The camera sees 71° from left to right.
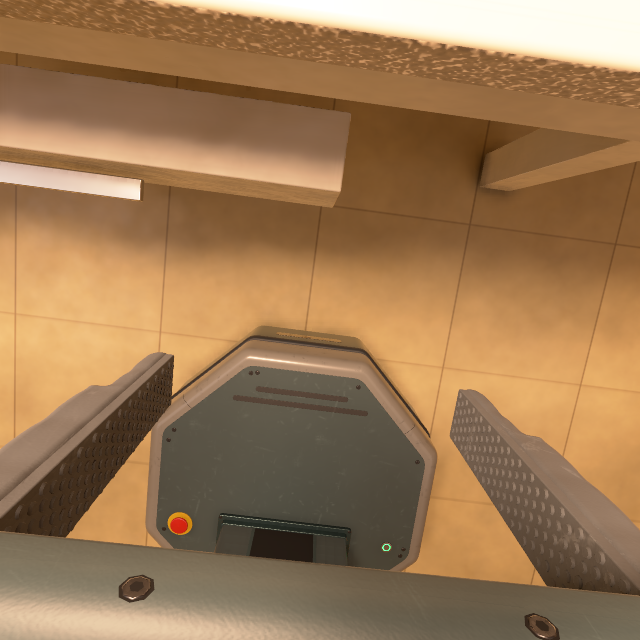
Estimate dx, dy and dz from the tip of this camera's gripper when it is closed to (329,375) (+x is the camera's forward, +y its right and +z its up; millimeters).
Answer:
(609, 19, -66)

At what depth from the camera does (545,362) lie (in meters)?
1.08

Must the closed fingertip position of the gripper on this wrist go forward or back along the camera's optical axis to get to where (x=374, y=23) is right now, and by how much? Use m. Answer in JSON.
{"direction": "forward", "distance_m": 0.030}

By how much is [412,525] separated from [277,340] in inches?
17.50

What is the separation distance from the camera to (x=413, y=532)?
2.863 feet

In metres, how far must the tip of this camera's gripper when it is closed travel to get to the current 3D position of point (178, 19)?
0.22

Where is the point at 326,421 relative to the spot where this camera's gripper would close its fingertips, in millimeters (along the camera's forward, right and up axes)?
(624, 14, -153)

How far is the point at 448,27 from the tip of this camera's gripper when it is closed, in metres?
0.20

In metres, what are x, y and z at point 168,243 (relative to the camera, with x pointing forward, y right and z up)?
(1.025, -0.346, 0.175)

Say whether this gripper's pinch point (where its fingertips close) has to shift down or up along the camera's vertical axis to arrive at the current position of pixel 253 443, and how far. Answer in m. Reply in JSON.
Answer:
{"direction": "down", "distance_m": 0.195}

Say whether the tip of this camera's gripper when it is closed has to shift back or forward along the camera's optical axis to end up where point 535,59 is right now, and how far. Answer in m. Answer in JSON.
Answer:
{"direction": "forward", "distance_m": 0.038}

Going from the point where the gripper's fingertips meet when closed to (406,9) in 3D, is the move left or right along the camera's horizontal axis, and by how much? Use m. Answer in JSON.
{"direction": "right", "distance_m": 0.047}

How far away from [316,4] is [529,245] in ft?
3.05

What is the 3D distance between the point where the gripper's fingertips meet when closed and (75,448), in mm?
108

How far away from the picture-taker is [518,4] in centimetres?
23.3

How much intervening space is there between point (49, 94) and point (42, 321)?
748 millimetres

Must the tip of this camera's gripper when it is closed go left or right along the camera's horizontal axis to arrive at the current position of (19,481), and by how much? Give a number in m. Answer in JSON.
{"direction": "left", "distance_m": 0.064}

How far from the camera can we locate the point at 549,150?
705mm

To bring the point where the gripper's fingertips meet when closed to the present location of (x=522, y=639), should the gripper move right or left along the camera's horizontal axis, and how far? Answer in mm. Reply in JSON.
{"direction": "right", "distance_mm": 31}

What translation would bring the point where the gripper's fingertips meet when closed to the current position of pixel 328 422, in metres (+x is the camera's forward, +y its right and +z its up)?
(0.625, 0.018, -0.155)
